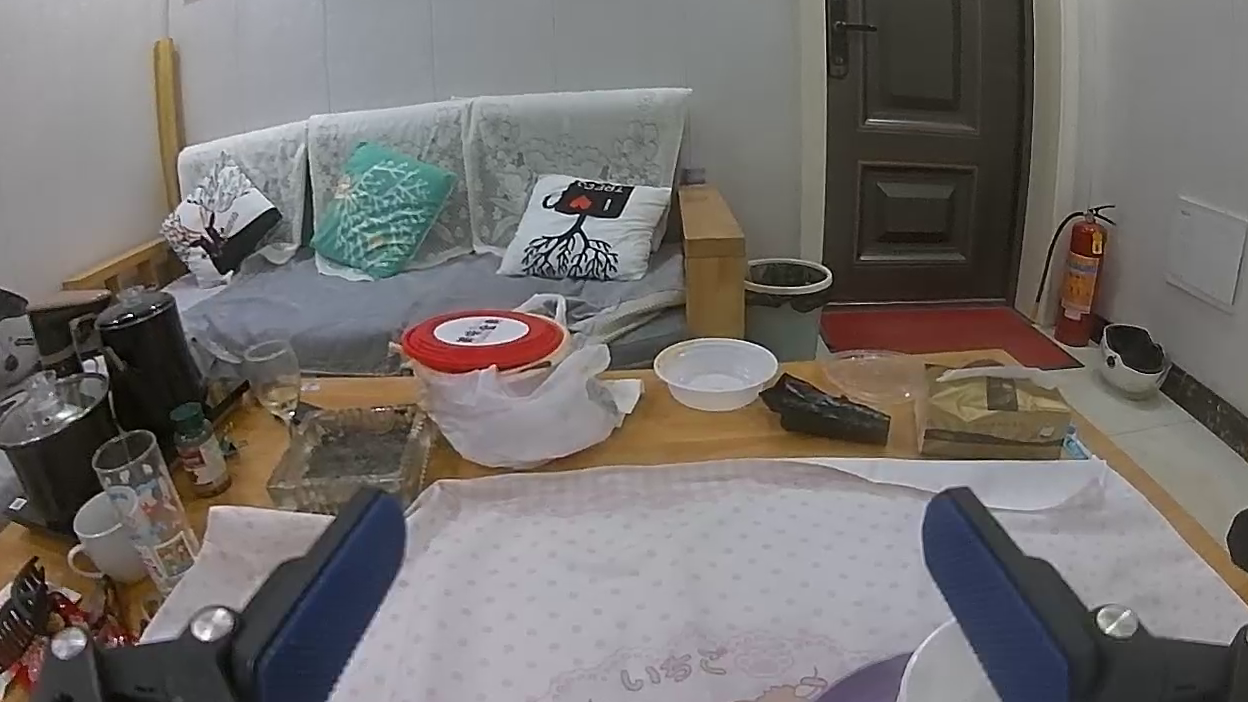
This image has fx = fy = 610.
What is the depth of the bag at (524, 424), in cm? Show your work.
Actual size ~ 8.8 cm
Endpoints: (516, 373), (532, 466)
Size in pixels = sqrt((532 - 516)**2 + (466 - 373)**2) = 94 px
Distance = focal length * actual size / size in pixels = 610 * 8.8 / 94 = 57.1 cm
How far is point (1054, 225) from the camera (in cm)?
190.1
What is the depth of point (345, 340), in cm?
122.2
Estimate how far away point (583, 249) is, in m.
1.509
